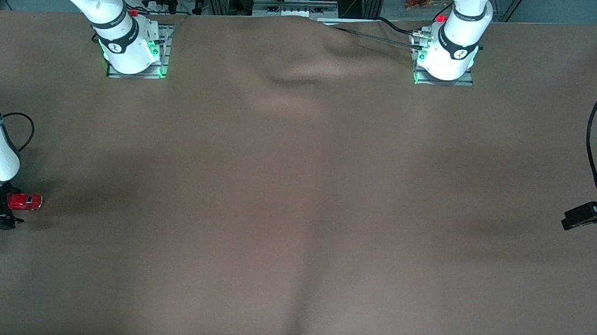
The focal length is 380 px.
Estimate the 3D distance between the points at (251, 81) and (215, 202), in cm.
42.7
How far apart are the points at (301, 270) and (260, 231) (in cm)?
16.1
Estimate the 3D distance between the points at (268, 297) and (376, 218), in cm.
38.2
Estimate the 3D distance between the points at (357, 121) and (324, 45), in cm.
28.7
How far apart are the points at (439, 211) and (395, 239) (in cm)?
15.9
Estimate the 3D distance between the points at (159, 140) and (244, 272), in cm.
49.6
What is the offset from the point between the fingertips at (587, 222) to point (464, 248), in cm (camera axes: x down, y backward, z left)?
8.5, -33.7, 7.9
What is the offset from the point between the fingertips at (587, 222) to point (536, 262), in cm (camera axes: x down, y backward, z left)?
12.3, -32.6, -11.7
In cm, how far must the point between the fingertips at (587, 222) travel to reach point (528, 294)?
37.0
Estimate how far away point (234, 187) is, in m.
1.129
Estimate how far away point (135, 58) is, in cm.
121.2
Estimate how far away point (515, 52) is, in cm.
128.1
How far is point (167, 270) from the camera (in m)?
1.049
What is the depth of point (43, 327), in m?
1.001
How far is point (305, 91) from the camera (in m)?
1.217
